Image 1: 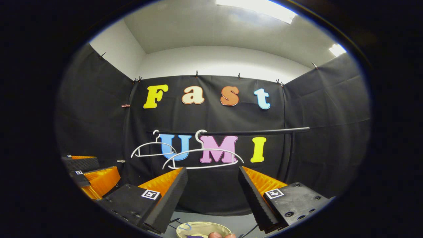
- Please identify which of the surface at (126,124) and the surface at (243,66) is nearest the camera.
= surface at (126,124)
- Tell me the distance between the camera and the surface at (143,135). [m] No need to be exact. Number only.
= 0.9
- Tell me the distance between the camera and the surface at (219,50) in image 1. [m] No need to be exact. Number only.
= 1.6
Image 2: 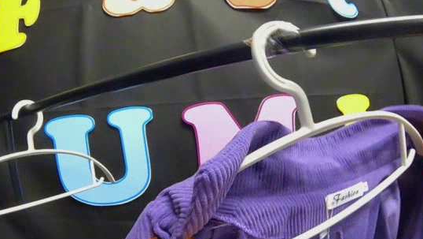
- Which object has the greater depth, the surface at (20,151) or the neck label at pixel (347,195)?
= surface at (20,151)
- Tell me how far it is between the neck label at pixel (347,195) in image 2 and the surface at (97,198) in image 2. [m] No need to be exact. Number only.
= 0.7
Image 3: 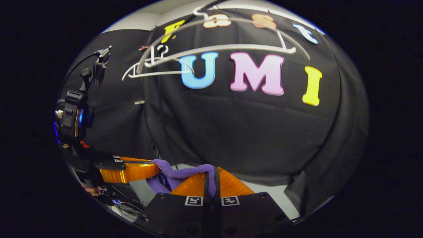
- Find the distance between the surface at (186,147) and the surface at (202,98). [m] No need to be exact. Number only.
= 0.6
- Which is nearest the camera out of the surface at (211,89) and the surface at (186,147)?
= surface at (211,89)
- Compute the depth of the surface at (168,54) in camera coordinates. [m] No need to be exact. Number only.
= 0.7
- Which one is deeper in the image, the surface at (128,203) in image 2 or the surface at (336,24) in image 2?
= surface at (128,203) in image 2
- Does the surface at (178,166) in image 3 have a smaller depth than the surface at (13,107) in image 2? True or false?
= False.
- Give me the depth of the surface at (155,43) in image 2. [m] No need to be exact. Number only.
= 0.7
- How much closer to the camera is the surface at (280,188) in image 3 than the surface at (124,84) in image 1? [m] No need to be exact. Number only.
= 0.3
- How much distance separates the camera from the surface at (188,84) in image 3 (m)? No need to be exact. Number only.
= 0.7
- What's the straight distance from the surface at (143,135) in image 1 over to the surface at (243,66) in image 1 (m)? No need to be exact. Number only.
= 1.8
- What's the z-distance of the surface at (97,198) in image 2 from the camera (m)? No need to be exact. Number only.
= 0.6
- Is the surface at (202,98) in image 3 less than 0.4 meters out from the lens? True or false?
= False.
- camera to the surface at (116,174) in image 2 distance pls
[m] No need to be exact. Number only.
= 0.7
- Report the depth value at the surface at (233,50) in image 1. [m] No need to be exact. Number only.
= 1.6
